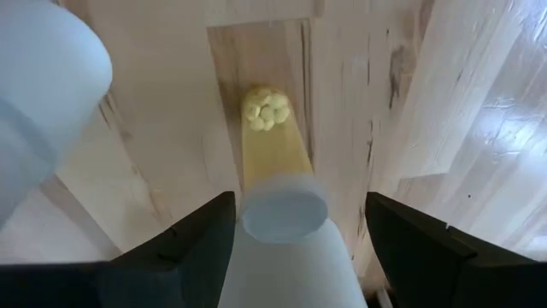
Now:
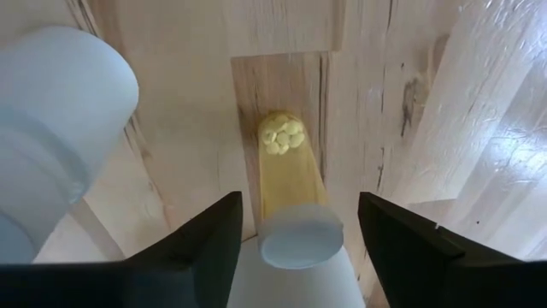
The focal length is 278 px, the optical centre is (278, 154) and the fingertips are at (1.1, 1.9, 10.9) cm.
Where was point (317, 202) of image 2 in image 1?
[298, 173]
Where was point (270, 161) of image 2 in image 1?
[253, 137]
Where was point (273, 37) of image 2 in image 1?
[251, 3]
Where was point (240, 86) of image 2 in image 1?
[219, 59]
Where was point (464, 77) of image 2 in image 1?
[452, 43]
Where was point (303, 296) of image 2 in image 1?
[295, 273]
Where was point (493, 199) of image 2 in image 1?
[483, 172]
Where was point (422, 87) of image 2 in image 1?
[409, 55]
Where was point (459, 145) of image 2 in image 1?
[448, 116]
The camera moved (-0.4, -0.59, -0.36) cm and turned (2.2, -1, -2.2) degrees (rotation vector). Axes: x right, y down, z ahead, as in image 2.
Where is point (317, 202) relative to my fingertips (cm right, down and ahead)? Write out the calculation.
Same point in image 1: (298, 173)
Lens distortion: small
Without the rotation = (298, 173) rotated by (-2.2, 1, 2.2) degrees = (302, 185)
Shift in y = 185 − 202 = -17 px
Pixels from centre = 185 − 154 = 31 px
Depth = (focal length × move down − pixels from centre × move ahead) ÷ shift = (278 × (-0.59) − 31 × (-0.36)) ÷ (-17) = (-164.02 − (-11.16)) ÷ (-17) = -152.86 ÷ (-17) = 9.0 cm
Right of the camera = (x − centre x) × depth ÷ focal length = (317 − 278) × 9.0 ÷ 278 = 1.3 cm
Down from the camera = (y − centre y) × depth ÷ focal length = (202 − 154) × 9.0 ÷ 278 = 1.6 cm
From the fingertips = (right, down, depth) − fingertips = (1.3, 1.6, 9.0) − (1.1, 1.9, 10.9) = (0.2, -0.3, -1.9) cm
If I closed now, would that point be between the fingertips? yes
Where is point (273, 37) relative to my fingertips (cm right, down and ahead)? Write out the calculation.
Same point in image 1: (251, 3)
Lens distortion: small
Without the rotation = (251, 3) rotated by (-2.2, 1, 2.2) degrees = (262, 16)
Shift in y = 16 − 37 = -21 px
Pixels from centre = 16 − 154 = -138 px
Depth = (focal length × move down − pixels from centre × move ahead) ÷ shift = (278 × (-0.59) − (-138) × (-0.36)) ÷ (-21) = (-164.02 − 49.68) ÷ (-21) = -213.7 ÷ (-21) = 10.2 cm
Right of the camera = (x − centre x) × depth ÷ focal length = (273 − 278) × 10.2 ÷ 278 = -0.2 cm
Down from the camera = (y − centre y) × depth ÷ focal length = (37 − 154) × 10.2 ÷ 278 = -4.3 cm
From the fingertips = (right, down, depth) − fingertips = (-0.2, -4.3, 10.2) − (1.1, 1.9, 10.9) = (-1.3, -6.2, -0.7) cm
If I closed now, would that point be between the fingertips? no
